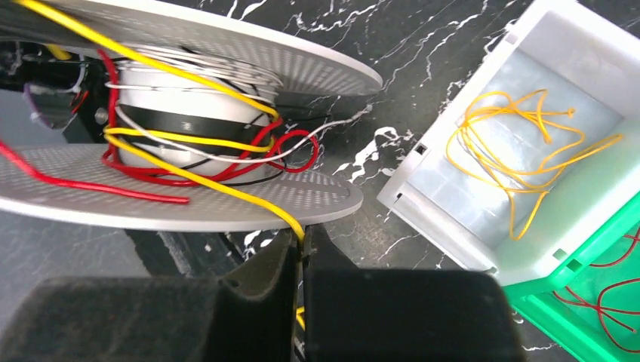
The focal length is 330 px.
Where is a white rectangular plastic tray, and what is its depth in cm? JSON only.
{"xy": [565, 53], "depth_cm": 22.7}
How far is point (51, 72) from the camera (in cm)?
36.7
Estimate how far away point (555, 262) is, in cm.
21.1
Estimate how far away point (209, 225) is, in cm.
10.9
